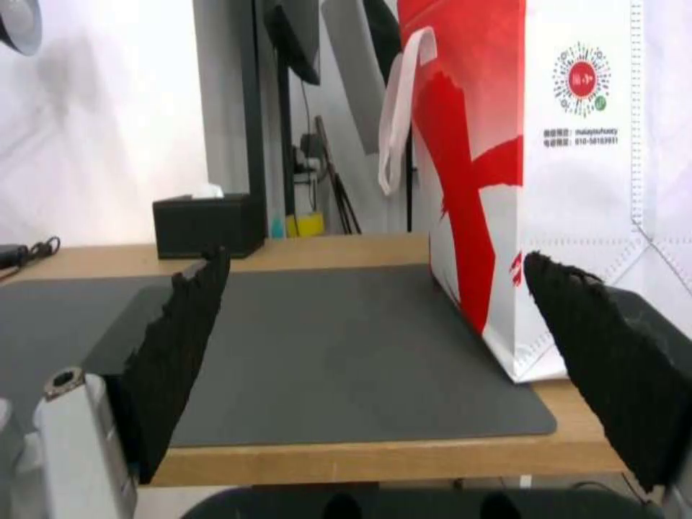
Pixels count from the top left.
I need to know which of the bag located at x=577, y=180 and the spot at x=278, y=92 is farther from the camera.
The spot at x=278, y=92
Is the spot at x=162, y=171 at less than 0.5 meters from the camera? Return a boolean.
False
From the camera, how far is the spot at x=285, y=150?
About 1.237 meters
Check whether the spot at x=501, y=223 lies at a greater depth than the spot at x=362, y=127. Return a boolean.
False
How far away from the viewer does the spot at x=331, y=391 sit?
About 0.314 meters
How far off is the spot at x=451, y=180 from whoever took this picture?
About 0.344 meters
